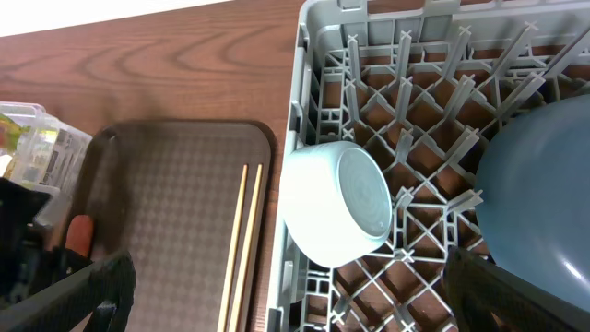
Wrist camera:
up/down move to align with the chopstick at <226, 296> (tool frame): 21.8 cm down.
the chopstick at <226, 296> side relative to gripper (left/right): Left.
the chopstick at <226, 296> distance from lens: 35.4 cm.
